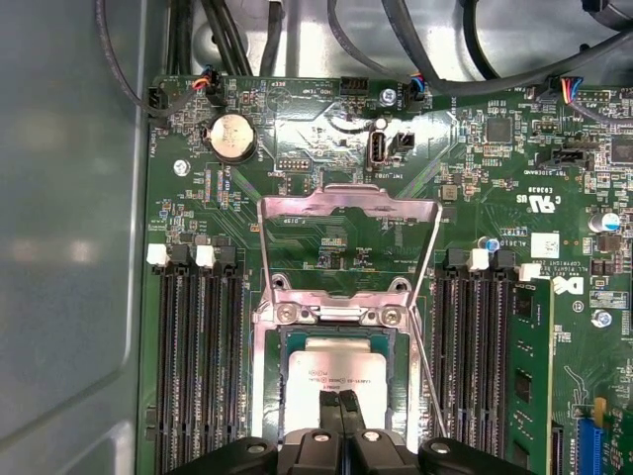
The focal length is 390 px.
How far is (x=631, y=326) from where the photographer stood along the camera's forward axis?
0.177 metres

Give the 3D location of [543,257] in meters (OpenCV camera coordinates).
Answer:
(0.104, 0.007, 0.179)

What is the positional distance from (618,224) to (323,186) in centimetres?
13.1

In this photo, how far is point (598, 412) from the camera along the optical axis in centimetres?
16.8

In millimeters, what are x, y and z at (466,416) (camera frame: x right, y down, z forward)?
(67, 78, 175)

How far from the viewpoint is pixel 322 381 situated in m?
0.169

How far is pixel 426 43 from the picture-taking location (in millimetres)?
195

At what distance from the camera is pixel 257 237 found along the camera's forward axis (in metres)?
0.180

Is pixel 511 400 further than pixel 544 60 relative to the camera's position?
No

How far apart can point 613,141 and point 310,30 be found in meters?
0.154

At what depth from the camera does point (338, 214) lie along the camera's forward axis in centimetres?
17.9

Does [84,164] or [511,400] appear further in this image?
[511,400]

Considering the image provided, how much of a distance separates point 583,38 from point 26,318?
10.39 inches

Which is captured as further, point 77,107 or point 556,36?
point 556,36

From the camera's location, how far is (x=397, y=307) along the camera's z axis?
17.5 centimetres

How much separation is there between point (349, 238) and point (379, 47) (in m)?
0.099

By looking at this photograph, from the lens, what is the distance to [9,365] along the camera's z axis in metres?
0.106
